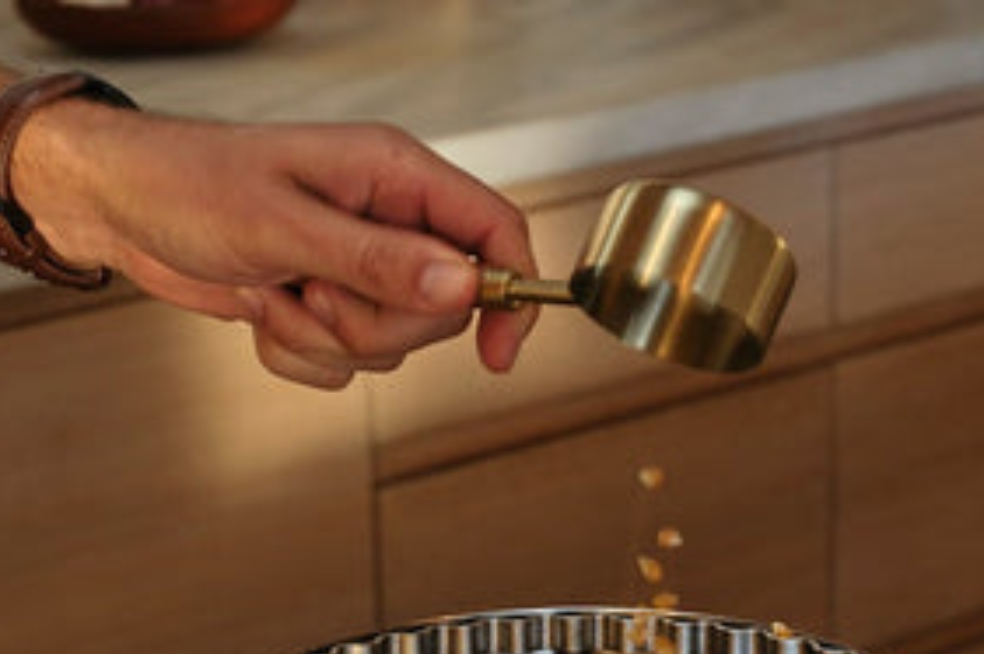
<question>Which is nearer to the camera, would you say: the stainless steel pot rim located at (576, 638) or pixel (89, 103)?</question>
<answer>The stainless steel pot rim located at (576, 638)</answer>
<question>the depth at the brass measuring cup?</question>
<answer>1.23 meters</answer>
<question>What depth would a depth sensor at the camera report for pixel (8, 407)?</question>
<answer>2.10 meters</answer>
